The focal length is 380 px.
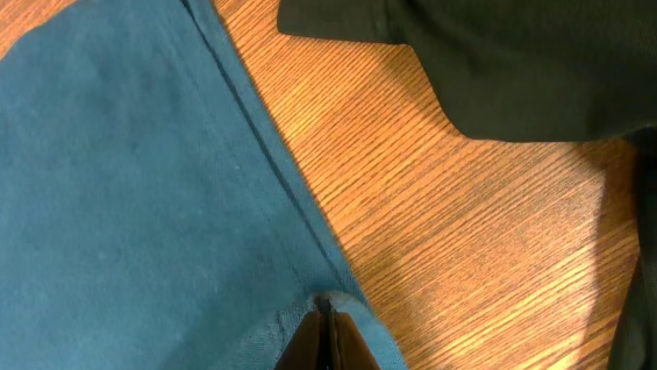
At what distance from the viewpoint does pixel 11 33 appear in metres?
0.260

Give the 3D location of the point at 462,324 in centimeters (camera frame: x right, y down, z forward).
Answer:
(6.9, 7.2, 19.4)

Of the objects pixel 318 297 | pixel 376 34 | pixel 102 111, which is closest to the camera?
pixel 376 34

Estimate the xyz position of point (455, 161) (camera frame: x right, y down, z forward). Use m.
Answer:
(0.066, -0.012, 0.196)

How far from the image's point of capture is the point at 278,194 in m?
0.216

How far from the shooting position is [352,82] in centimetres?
20.8

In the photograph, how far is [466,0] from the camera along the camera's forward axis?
0.561 feet

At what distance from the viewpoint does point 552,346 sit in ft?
0.606

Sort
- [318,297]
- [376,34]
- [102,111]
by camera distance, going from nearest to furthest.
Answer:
[376,34]
[318,297]
[102,111]

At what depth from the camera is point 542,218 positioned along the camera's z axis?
187 millimetres

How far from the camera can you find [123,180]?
23.8 centimetres

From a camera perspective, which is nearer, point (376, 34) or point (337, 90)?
point (376, 34)

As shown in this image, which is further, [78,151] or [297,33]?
[78,151]

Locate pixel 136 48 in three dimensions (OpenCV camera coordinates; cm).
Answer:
(-12.2, -8.7, 23.8)

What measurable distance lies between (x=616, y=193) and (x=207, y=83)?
226 mm

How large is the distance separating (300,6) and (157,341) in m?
0.216

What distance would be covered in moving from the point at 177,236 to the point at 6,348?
6.12 inches

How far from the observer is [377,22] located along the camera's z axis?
0.187 meters

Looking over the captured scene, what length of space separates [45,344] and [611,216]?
346 mm

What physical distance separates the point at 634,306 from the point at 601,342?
26 millimetres

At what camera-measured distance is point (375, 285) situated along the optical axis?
0.203 metres

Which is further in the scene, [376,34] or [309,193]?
[309,193]

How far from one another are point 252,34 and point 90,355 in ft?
0.752
